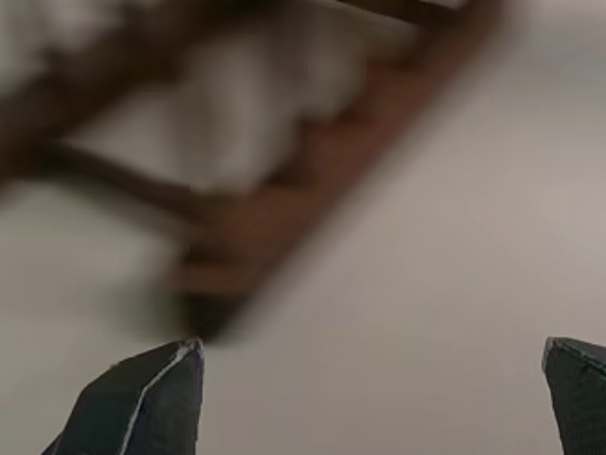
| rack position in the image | (234,205) |
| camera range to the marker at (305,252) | Not found. |
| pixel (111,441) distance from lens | 2.7 in. |
